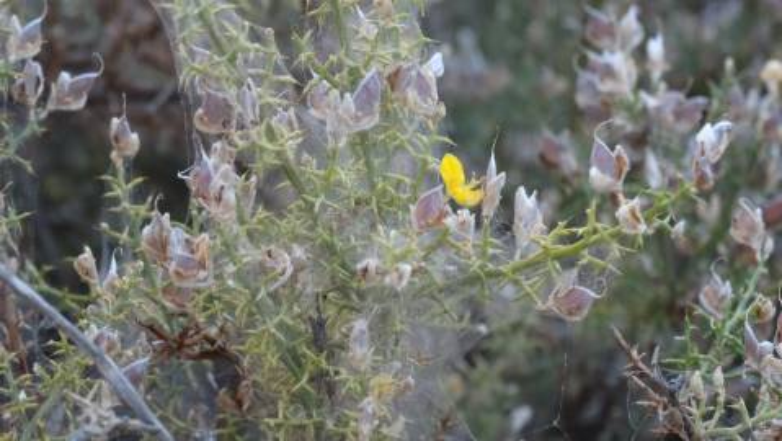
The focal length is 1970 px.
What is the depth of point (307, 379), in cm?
41.6
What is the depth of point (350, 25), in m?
0.427
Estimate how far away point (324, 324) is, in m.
0.415
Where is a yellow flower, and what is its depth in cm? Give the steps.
Position in the image: (459, 182)
Edges: (443, 157), (475, 204)
Apparent size = √((475 − 443)² + (204 − 157)²) = 57 px
Actual size ≈ 1.2 cm
Distance from the camera = focal length × actual size ÷ apparent size = 1970 × 1.2 ÷ 57 = 41.5 cm
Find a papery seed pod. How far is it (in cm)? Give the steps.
Position in the image: (526, 219)
Edges: (524, 252), (526, 190)
Apparent size = √((526 − 524)² + (252 − 190)²) = 62 px
Actual size ≈ 1.3 cm
Distance from the camera = focal length × actual size ÷ apparent size = 1970 × 1.3 ÷ 62 = 41.3 cm
